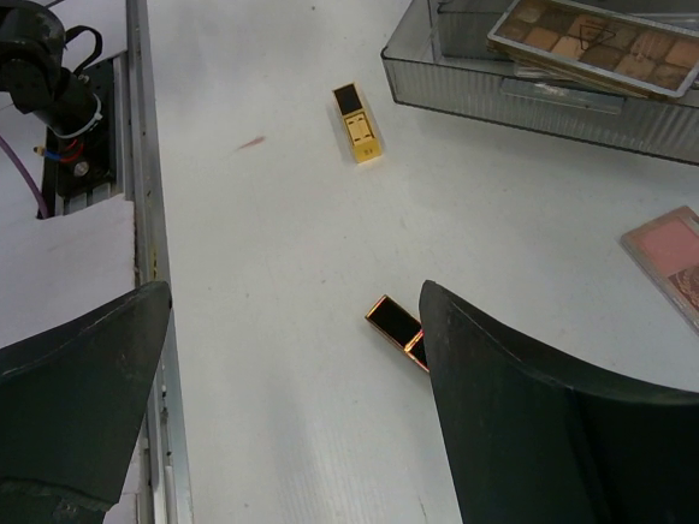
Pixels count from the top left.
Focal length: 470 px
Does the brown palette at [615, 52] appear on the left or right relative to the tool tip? right
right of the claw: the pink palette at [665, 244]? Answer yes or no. yes
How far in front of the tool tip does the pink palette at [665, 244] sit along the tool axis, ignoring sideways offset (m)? approximately 0.112 metres
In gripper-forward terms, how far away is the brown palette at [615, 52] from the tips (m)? approximately 0.206 metres
